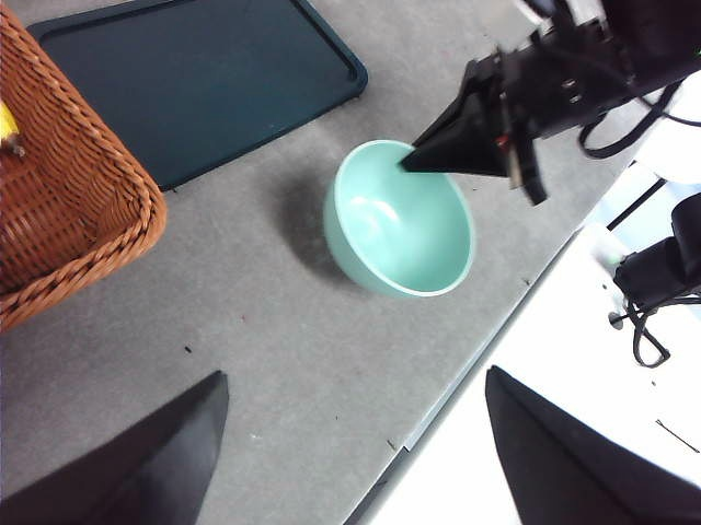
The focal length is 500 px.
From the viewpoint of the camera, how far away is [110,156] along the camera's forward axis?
30.0cm

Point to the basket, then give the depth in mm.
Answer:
[67,209], 328 mm

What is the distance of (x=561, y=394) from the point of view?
444 millimetres

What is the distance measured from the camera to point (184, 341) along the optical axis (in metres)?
0.33

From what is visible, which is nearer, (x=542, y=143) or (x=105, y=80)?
(x=105, y=80)

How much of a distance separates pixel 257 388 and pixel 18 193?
19.9cm

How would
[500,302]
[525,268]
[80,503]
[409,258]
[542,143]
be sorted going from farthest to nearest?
[542,143]
[525,268]
[500,302]
[409,258]
[80,503]

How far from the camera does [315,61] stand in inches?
19.24

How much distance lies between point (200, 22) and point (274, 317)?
11.08 inches

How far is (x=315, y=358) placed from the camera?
1.203 ft

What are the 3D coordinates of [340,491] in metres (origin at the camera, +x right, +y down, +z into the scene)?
(-0.013, 0.154, 0.335)

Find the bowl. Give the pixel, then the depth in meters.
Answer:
(400, 236), 0.424 meters

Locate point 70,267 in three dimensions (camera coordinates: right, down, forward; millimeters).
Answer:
(-152, 2, 264)

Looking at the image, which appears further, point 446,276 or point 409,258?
point 409,258

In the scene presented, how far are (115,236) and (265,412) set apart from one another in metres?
0.15

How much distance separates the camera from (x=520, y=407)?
0.323ft

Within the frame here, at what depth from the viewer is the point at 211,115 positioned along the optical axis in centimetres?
41.2

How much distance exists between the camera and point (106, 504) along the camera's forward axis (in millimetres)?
74

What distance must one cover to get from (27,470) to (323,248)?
240 mm

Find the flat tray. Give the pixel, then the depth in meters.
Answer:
[198, 82], 0.421 meters
